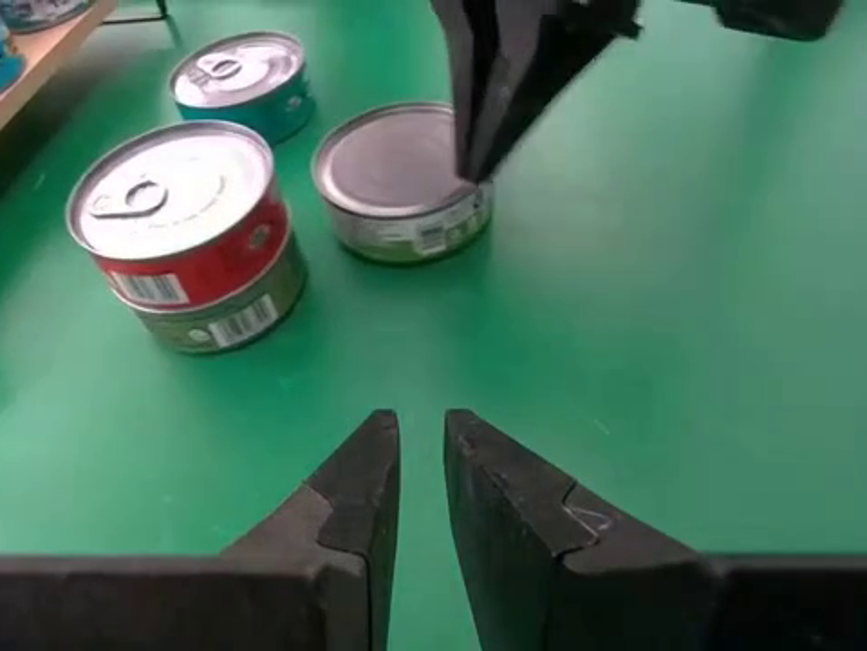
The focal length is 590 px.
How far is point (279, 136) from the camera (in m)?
0.348
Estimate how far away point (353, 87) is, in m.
0.377
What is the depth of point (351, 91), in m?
0.374
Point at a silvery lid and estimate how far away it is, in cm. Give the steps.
Position in the image: (251, 62)
Edge pixels: (172, 91), (300, 48)
Span in pixels = √((300 - 172)² + (91 - 48)²) = 135 px
Physical span ≈ 8.2 cm
Distance = focal length · physical span / span in pixels = 590 · 8.2 / 135 = 35.8 cm
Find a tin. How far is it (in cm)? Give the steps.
Position in the image: (176, 210)
Edge pixels: (92, 255), (273, 177)
Span in pixels = √((273 - 92)² + (255 - 177)²) = 197 px
Physical span ≈ 7.4 cm
Distance = focal length · physical span / span in pixels = 590 · 7.4 / 197 = 22.2 cm
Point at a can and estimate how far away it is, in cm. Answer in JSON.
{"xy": [409, 210], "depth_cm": 25.6}
